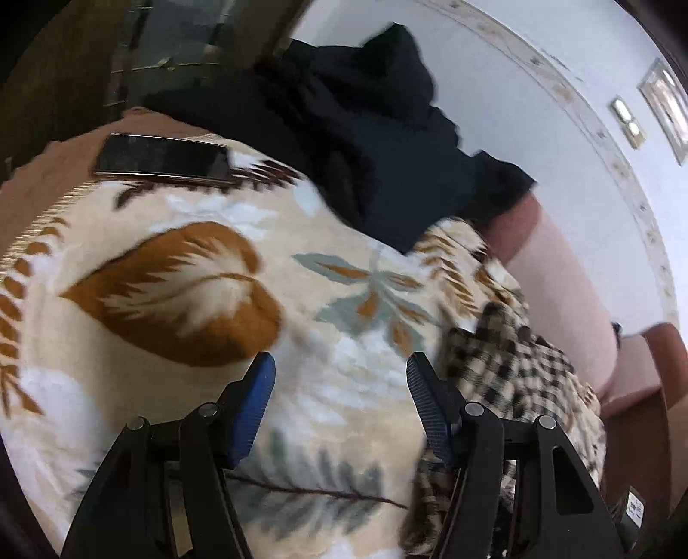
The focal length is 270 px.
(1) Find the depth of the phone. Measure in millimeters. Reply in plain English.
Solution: Around 195 millimetres.
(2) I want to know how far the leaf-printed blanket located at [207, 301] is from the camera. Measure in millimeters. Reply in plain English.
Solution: Around 155 millimetres.
